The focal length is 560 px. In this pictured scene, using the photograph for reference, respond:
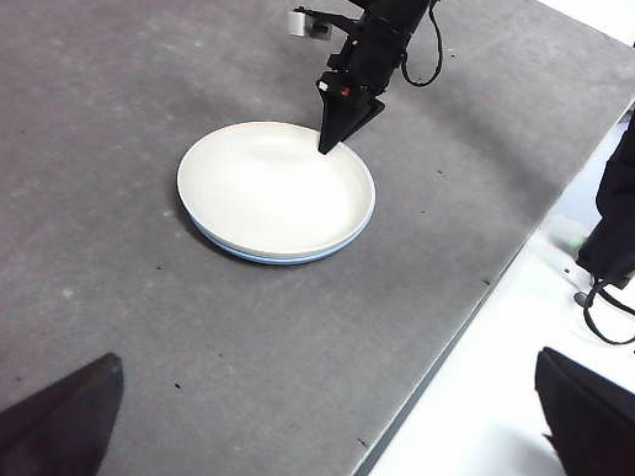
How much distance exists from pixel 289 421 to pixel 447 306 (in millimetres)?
195

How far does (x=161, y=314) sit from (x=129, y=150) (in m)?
0.22

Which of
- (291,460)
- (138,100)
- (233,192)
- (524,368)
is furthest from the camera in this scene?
(138,100)

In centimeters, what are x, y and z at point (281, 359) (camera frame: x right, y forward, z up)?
(-3.2, 49.6, -10.8)

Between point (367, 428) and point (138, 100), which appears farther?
point (138, 100)

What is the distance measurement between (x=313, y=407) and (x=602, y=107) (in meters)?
0.63

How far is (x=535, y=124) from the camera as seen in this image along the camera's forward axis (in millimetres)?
759

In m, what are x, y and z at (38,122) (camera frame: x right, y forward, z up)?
(-0.312, 0.637, 0.130)

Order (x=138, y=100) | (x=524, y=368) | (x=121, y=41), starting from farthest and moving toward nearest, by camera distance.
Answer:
1. (x=121, y=41)
2. (x=138, y=100)
3. (x=524, y=368)

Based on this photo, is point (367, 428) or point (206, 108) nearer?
point (367, 428)

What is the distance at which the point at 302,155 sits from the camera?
640 mm

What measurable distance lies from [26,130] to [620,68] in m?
0.86

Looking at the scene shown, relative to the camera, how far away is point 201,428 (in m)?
0.45

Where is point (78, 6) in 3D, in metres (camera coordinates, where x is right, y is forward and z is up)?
(-0.331, 0.782, 0.320)

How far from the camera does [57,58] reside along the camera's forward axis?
2.326ft

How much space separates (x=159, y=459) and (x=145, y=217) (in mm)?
243

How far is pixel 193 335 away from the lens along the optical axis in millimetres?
498

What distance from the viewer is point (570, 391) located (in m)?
0.10

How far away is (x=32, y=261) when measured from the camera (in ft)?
1.72

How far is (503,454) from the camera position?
46.6 centimetres

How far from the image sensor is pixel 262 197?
59.9cm

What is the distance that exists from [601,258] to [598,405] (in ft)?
1.75
